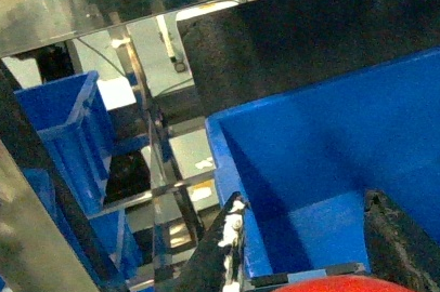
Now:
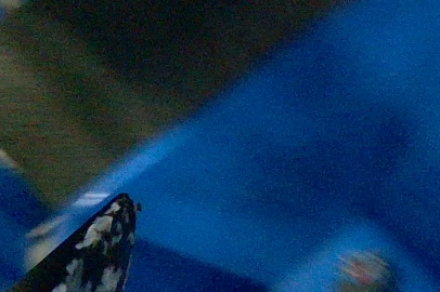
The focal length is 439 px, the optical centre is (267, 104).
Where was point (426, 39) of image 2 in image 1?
[418, 96]
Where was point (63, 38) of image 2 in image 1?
[247, 35]
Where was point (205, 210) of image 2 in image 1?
[275, 143]
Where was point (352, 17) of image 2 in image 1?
[383, 71]
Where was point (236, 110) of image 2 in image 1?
[310, 97]
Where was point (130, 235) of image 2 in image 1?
on the gripper
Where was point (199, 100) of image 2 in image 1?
[294, 86]
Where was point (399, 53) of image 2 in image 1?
[401, 98]
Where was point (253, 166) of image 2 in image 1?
[307, 129]
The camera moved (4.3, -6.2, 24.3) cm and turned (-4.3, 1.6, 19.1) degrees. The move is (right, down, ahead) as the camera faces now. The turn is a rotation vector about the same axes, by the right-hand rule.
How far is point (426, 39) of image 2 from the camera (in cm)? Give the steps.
Match in image 1: (418, 96)
Lens distortion: small
Corrected for the turn = (418, 96) rotated by (4.3, -1.6, -19.1) degrees = (390, 17)
Shift in x = 390 - 426 = -36 px
Pixels from centre = 390 - 267 = 123 px
Depth = (focal length * move right - pixels from centre * move ahead) / shift = (439 * 4.3 - 123 * 24.3) / (-36) = (1887.7 - 2988.9) / (-36) = -1101.2 / (-36) = 30.6 cm
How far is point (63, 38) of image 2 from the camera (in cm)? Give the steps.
Match in image 1: (247, 35)
Lens distortion: small
Corrected for the turn = (247, 35) rotated by (4.3, -1.6, -19.1) degrees = (207, 14)
Shift in x = 207 - 63 = 144 px
Pixels from centre = 207 - 267 = -60 px
Depth = (focal length * move right - pixels from centre * move ahead) / shift = (439 * 4.3 - (-60) * 24.3) / 144 = (1887.7 - (-1458)) / 144 = 3345.7 / 144 = 23.2 cm
